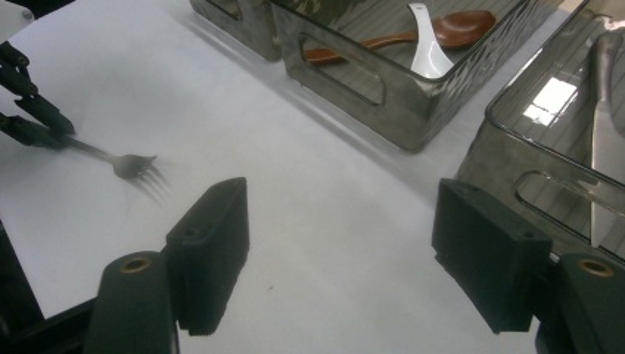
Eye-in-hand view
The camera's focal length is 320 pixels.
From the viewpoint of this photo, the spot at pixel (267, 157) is 26.3 centimeters away.
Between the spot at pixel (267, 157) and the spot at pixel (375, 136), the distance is 8.9 centimeters.
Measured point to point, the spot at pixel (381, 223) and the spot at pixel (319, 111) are 11.4 centimeters apart.
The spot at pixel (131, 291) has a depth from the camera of 5.8 centimeters.
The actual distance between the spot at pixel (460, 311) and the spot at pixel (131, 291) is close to 19.0 centimeters.
